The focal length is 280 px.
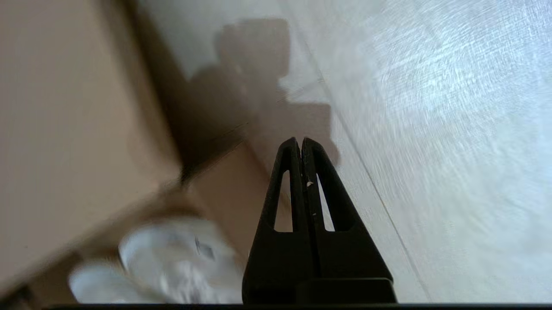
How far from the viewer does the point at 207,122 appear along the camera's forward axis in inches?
12.55

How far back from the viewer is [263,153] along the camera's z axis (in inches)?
12.41

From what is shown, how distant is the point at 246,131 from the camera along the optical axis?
314mm

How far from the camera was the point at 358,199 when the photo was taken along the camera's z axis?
0.31 m

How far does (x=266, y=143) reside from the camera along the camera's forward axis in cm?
31.2
